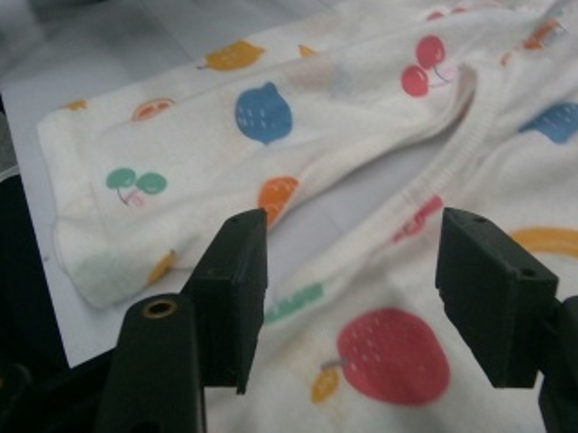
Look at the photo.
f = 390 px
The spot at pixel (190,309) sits 0.068 meters from the camera.
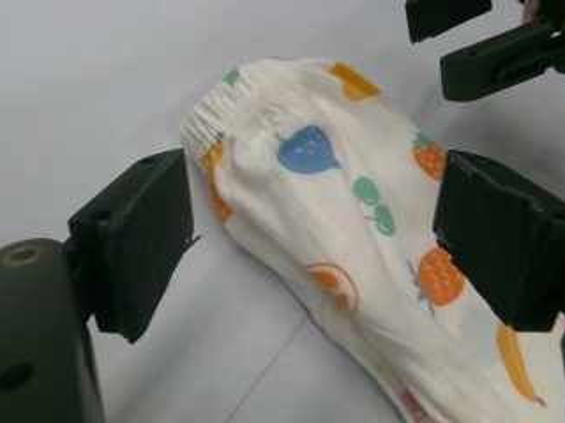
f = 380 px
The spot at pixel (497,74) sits 0.148 meters from the camera.
